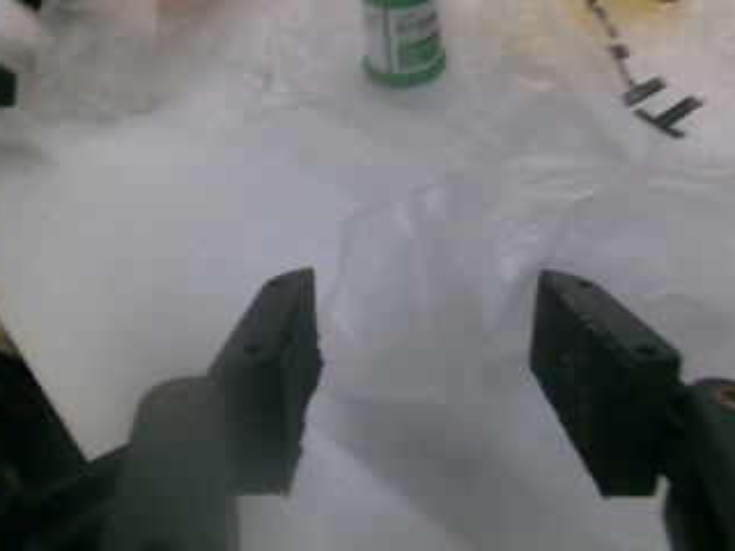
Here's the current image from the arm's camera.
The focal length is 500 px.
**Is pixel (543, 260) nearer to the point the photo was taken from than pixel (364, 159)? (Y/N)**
Y

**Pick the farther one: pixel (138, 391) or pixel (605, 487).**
Farther: pixel (138, 391)

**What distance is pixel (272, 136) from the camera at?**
218 mm, roughly.

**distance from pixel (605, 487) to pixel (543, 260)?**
About 94 mm.

